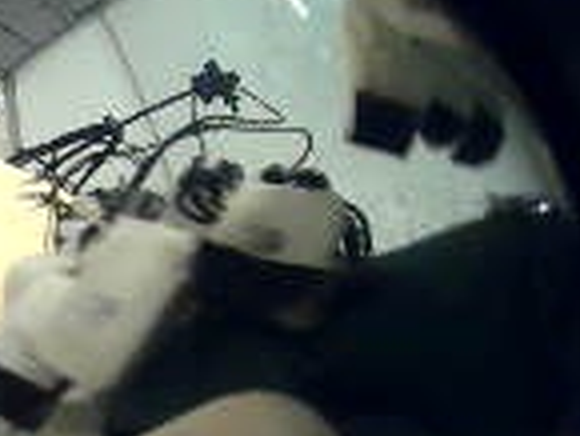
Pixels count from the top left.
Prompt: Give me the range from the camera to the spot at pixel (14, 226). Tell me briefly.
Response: Depth: 0.44 m.

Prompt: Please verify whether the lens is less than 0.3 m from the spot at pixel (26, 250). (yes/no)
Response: No.

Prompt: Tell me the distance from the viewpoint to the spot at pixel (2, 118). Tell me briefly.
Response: 1.43 m or so.

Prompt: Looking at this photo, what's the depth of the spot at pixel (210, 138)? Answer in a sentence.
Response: I'd say 1.34 m.

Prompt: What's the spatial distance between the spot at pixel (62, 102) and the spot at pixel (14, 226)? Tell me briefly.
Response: About 1.41 m apart.

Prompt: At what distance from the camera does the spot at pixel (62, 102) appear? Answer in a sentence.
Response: It's roughly 1.49 m from the lens.

